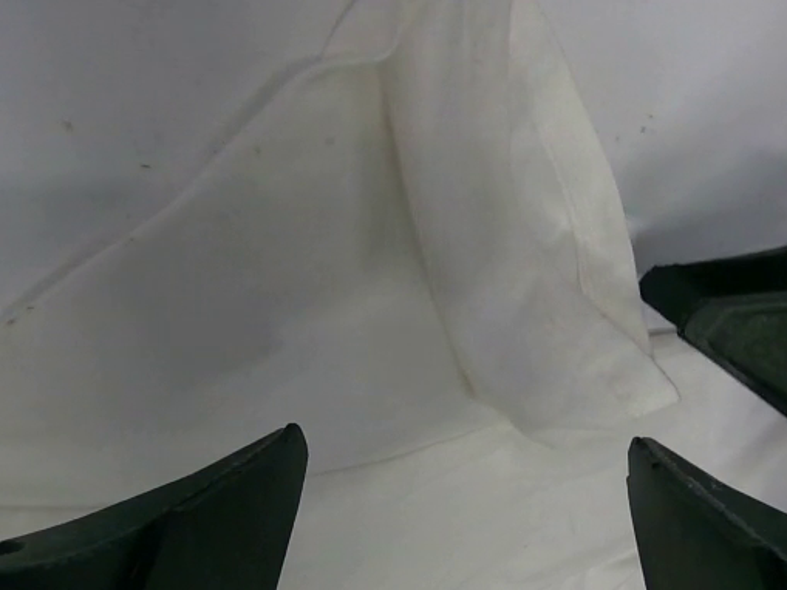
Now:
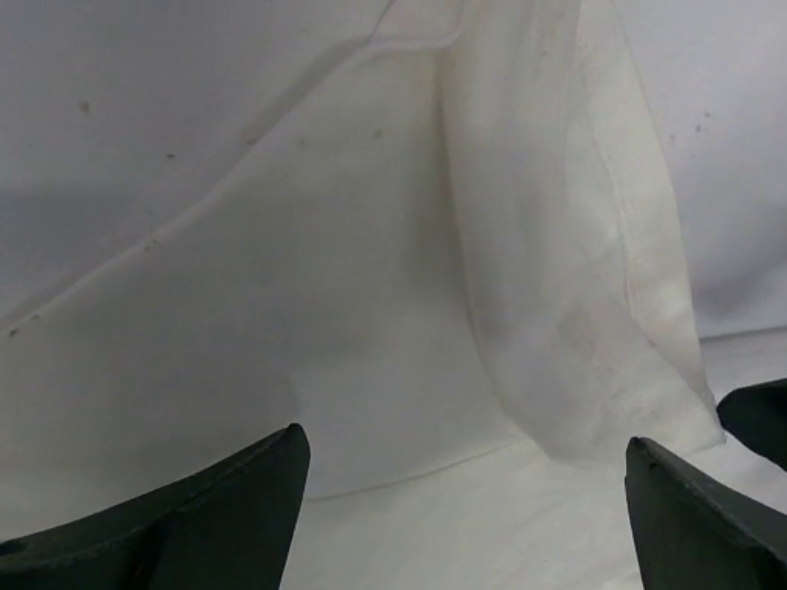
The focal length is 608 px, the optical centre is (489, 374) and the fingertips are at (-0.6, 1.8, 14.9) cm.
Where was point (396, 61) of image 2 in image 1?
[342, 75]
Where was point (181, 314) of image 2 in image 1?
[160, 303]
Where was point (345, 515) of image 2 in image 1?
[322, 494]
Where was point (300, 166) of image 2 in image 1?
[259, 171]
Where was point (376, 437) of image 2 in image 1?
[351, 417]
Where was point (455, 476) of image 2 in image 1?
[433, 456]
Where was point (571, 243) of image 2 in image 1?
[522, 233]
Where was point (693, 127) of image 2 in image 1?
[638, 128]
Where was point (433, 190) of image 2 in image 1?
[389, 190]
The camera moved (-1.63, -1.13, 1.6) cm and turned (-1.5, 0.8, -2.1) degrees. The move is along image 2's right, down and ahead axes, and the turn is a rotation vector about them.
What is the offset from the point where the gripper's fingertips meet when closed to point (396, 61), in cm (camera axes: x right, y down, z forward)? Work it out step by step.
In image 1: (342, 75)
Lens distortion: small
Corrected for the turn = (342, 75) rotated by (1.5, -0.8, 2.1) degrees = (342, 48)
Shift in x = 342 - 396 = -54 px
Pixels from centre = 342 - 489 = -147 px
Depth = (focal length * move right - pixels from centre * move ahead) / shift = (608 * (-1.63) - (-147) * 1.6) / (-54) = (-991.04 - (-235.2)) / (-54) = -755.84 / (-54) = 14.0 cm
Right of the camera = (x - centre x) * depth / focal length = (396 - 489) * 14.0 / 608 = -2.1 cm
Down from the camera = (y - centre y) * depth / focal length = (61 - 374) * 14.0 / 608 = -7.2 cm
Offset = (right, down, depth) - fingertips = (-2.1, -7.2, 14.0) - (-0.6, 1.8, 14.9) = (-1.5, -9.0, -0.9) cm
Would the fingertips close on that exact spot? no
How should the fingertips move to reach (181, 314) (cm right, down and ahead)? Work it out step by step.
In image 1: (160, 303)
Lens distortion: small
Corrected for the turn = (160, 303) rotated by (1.5, -0.8, 2.1) degrees = (151, 274)
Shift in y = 274 - 314 = -40 px
Pixels from centre = 274 - 374 = -100 px
Depth = (focal length * move down - pixels from centre * move ahead) / shift = (608 * (-1.13) - (-100) * 1.6) / (-40) = (-687.04 - (-160)) / (-40) = -527.04 / (-40) = 13.2 cm
Right of the camera = (x - centre x) * depth / focal length = (181 - 489) * 13.2 / 608 = -6.7 cm
Down from the camera = (y - centre y) * depth / focal length = (314 - 374) * 13.2 / 608 = -1.3 cm
Offset = (right, down, depth) - fingertips = (-6.7, -1.3, 13.2) - (-0.6, 1.8, 14.9) = (-6.1, -3.1, -1.7) cm
Would the fingertips close on that exact spot? no
